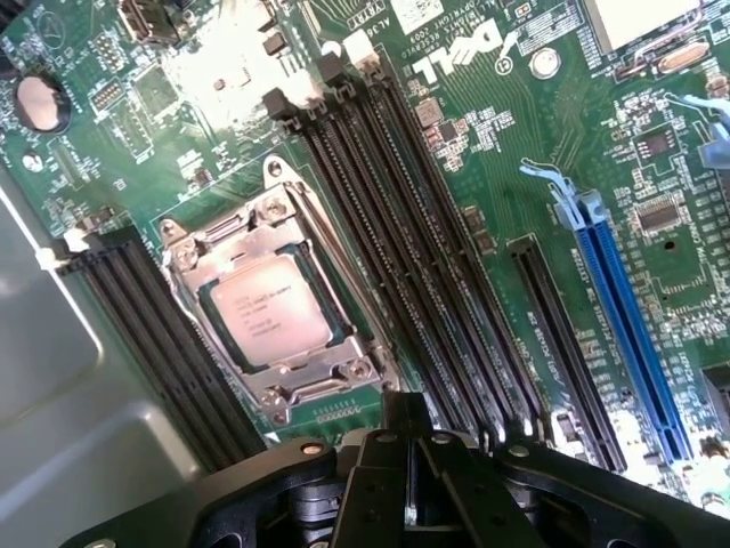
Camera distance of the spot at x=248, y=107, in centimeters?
The camera is 15.7 centimeters from the spot at x=248, y=107.
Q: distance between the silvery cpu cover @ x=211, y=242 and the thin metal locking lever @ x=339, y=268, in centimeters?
Approximately 5.2 centimeters.
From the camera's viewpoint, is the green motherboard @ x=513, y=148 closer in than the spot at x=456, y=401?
yes
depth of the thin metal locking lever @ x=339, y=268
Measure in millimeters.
About 165 millimeters.
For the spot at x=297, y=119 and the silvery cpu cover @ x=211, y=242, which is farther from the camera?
The silvery cpu cover @ x=211, y=242 lies farther out.
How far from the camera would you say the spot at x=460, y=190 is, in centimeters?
Roughly 14.6 centimeters from the viewpoint.
